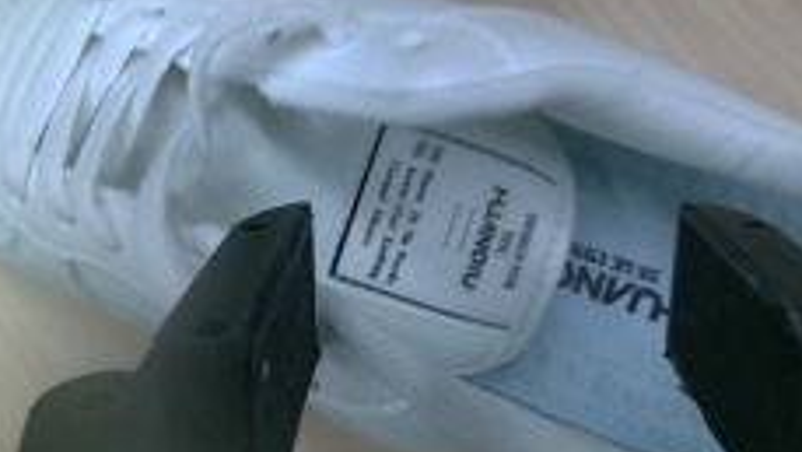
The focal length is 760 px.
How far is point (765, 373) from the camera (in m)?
0.08
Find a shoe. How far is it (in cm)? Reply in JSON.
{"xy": [99, 82], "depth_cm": 15.3}
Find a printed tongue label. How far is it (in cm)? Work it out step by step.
Position in the image: (453, 240)
Opposite edges: (362, 180), (560, 249)
Size in pixels = √((560 - 362)² + (249 - 180)²) = 210 px
True size ≈ 4.3 cm
Depth = focal length · true size / size in pixels = 760 · 4.3 / 210 = 15.6 cm
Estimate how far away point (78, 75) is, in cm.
15.6
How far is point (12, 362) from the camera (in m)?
0.23
